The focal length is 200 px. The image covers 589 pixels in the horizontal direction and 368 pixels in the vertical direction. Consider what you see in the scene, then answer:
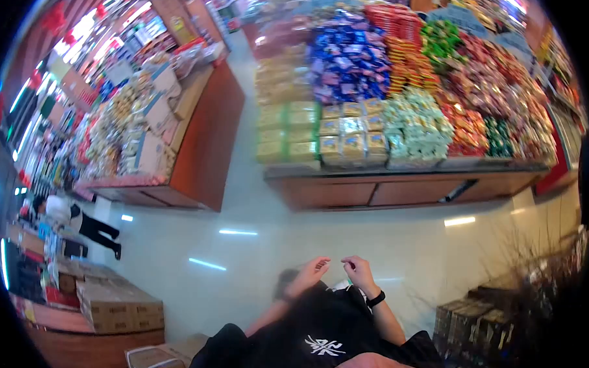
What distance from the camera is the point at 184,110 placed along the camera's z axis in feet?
4.315

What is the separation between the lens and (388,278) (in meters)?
1.727

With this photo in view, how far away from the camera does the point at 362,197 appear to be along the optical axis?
1243 millimetres

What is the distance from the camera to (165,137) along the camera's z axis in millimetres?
1149

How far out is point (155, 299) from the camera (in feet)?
5.287

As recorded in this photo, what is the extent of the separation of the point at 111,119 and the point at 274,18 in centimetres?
134.1

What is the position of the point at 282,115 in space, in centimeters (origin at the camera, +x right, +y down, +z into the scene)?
(-4.9, -28.9, 80.4)

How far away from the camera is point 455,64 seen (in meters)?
0.651

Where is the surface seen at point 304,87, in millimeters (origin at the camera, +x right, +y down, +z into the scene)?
(46, -430, 815)

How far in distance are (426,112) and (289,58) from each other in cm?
64.8

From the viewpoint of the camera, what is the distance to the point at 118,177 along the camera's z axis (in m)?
1.173

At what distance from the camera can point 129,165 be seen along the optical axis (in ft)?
3.381

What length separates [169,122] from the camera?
1164 mm

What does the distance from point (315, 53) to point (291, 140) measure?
1.358ft

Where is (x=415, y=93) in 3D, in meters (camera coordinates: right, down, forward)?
(0.526, -0.386, 0.680)

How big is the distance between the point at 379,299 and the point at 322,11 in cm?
130.2
